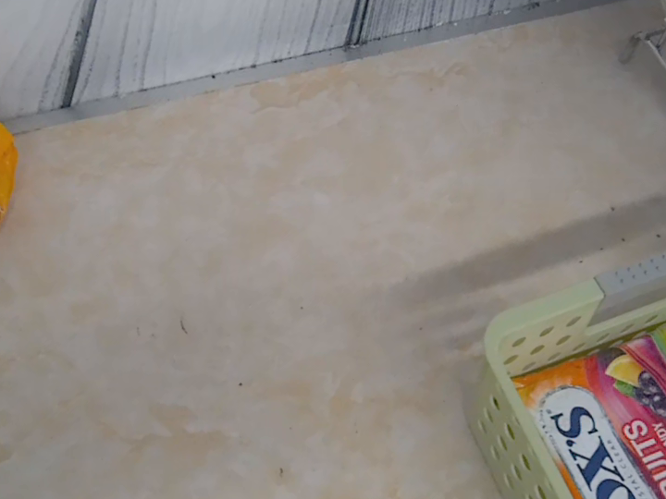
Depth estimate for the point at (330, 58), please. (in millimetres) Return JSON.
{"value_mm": 508}
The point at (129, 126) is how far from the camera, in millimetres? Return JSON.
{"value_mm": 460}
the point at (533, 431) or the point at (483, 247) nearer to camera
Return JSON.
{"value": "point at (533, 431)"}
